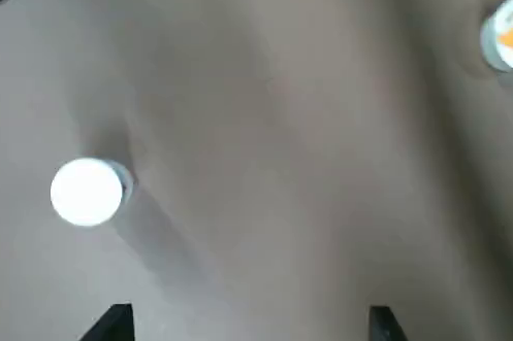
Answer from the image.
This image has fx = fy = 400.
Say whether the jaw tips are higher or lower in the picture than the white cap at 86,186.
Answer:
lower
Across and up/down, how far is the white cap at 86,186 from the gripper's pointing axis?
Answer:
16.1 cm to the left, 2.1 cm up
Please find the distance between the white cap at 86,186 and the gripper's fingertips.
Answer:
25.3 cm
